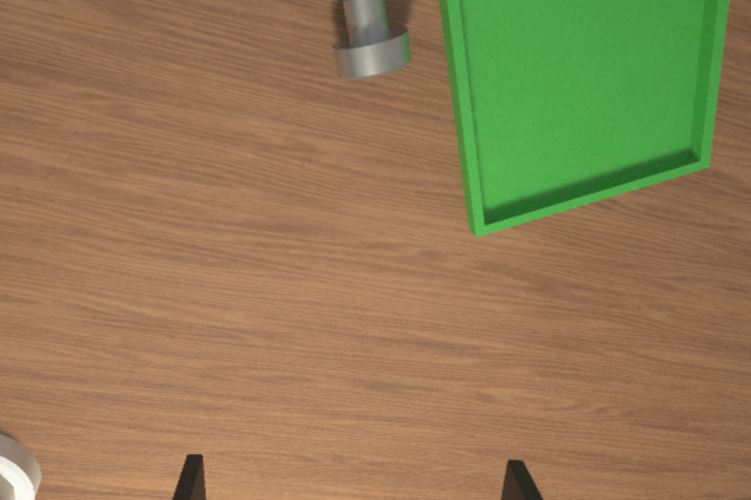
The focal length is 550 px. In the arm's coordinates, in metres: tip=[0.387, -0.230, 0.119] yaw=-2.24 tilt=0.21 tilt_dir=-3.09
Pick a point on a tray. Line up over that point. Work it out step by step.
Tray: pixel (579, 67)
Spot straight below the gripper: (280, 177)
Error right in the image ≈ 0.169 m
Error up in the image ≈ 0.059 m
Image right, in the arm's axes = (cos(yaw), sin(yaw)) = (cos(-2.24), sin(-2.24)) = (-0.620, -0.784)
Image up, in the arm's axes = (-sin(yaw), cos(yaw)) = (0.784, -0.620)
Move = error right × image right + error up × image up = 0.169 × (-0.620, -0.784) + 0.059 × (0.784, -0.620) = (-0.059, -0.169) m
Target = tip + move = (0.387, -0.230) + (-0.059, -0.169) = (0.328, -0.399) m
Distance to move = √((-0.059)² + (-0.169)²) = 0.179 m
Lined up before the move (within 0.02 m)? 0.179 ≥ 0.02, so no
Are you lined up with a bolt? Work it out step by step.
Bolt: pixel (366, 20)
Spot straight below the gripper: (280, 177)
Error right in the image ≈ 0.040 m
Error up in the image ≈ 0.086 m
Image right, in the arm's axes = (cos(yaw), sin(yaw)) = (cos(-2.24), sin(-2.24)) = (-0.620, -0.784)
Image up, in the arm's axes = (-sin(yaw), cos(yaw)) = (0.784, -0.620)
Move = error right × image right + error up × image up = 0.040 × (-0.620, -0.784) + 0.086 × (0.784, -0.620) = (0.043, -0.085) m
Target = tip + move = (0.387, -0.230) + (0.043, -0.085) = (0.430, -0.315) m
Distance to move = √(0.043² + (-0.085)²) = 0.095 m
Lined up (within 0.02 m)? 0.095 ≥ 0.02, so no
